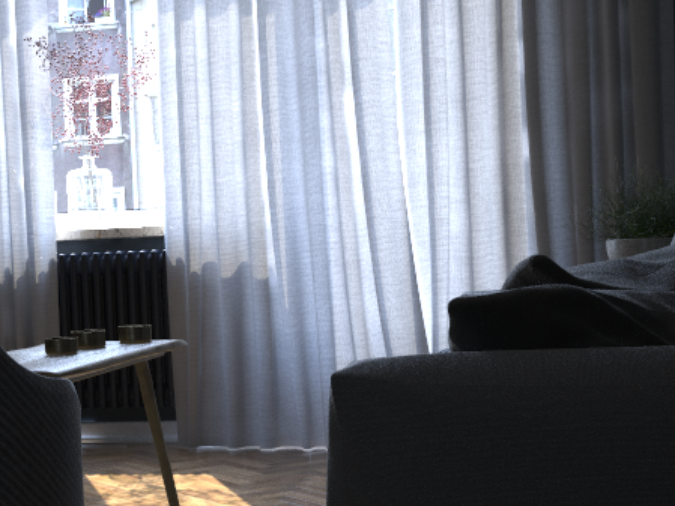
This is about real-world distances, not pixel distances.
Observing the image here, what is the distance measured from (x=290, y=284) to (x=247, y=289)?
18 centimetres

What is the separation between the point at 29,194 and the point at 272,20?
3.70 ft

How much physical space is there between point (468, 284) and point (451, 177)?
0.38m

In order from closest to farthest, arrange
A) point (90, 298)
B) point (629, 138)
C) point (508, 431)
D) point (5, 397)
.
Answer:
1. point (508, 431)
2. point (5, 397)
3. point (629, 138)
4. point (90, 298)

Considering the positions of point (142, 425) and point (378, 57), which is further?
point (142, 425)

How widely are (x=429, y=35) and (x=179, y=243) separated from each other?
46.4 inches

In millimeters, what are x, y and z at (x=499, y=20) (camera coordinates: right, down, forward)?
(559, -806, 4691)

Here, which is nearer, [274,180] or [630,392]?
[630,392]

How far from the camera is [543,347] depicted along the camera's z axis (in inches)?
66.9

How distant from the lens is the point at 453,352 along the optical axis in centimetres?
173

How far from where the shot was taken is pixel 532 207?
15.5ft

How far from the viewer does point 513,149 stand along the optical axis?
468cm

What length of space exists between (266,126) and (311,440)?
115 cm

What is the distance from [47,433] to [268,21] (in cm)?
332

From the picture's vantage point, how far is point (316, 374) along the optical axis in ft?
15.8

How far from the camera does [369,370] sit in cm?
156

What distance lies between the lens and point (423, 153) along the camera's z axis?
477 cm

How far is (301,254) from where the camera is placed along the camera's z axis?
4834mm

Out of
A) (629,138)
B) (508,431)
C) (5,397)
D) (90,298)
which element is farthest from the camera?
(90,298)

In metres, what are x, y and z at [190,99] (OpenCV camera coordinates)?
(-0.54, -0.56, 4.86)

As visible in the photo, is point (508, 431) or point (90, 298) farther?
point (90, 298)

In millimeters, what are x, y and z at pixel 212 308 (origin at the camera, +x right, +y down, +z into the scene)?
(-462, 206, 4912)

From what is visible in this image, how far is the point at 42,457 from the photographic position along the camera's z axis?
166cm
